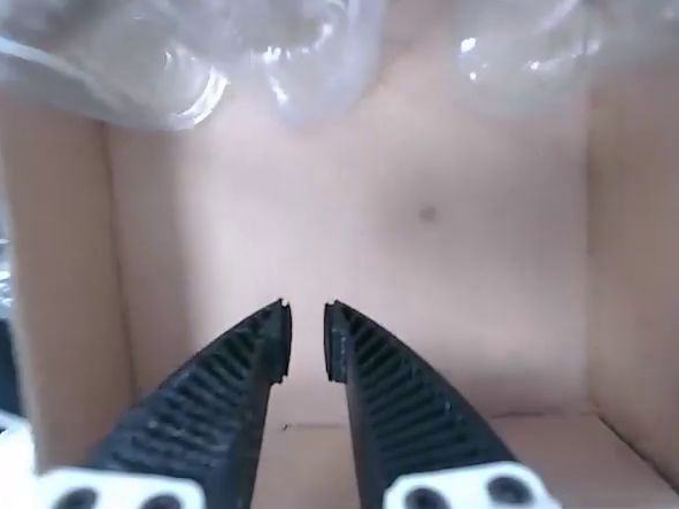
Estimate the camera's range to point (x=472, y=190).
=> About 17 centimetres.
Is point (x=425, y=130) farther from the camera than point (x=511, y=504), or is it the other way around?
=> I'd go with point (x=425, y=130).
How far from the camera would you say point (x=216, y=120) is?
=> Maybe 17 centimetres.
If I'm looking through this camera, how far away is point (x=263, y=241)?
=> Looks like 18 centimetres.
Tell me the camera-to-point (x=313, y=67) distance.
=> Around 16 centimetres.
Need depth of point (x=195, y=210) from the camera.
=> I'd estimate 18 centimetres.
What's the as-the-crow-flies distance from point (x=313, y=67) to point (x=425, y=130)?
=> roughly 4 centimetres
